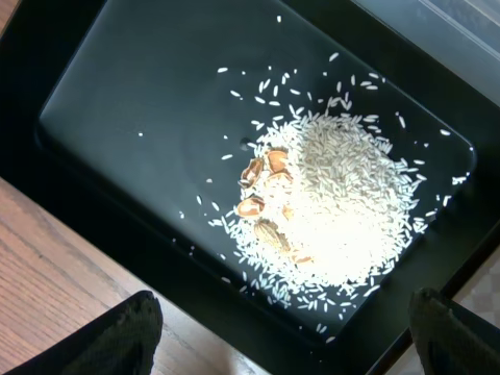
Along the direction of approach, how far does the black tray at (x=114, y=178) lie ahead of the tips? Around 134mm.
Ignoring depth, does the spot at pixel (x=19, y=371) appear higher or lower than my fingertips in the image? Lower.
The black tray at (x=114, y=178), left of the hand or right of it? Left.
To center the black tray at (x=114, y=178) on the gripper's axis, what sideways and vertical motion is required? Left 112mm, then down 21mm.
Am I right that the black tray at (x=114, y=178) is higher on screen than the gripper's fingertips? Yes.
